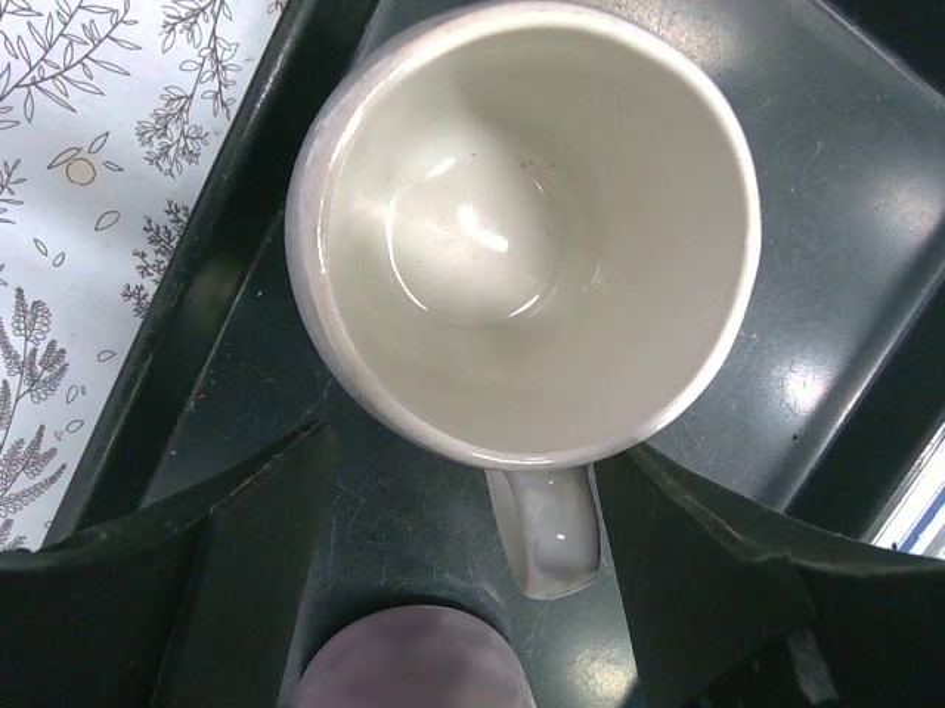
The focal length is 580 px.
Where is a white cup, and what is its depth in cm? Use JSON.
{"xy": [523, 220], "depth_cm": 16.2}
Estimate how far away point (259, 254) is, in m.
0.169
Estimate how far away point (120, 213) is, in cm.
16.2
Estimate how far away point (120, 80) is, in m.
0.154
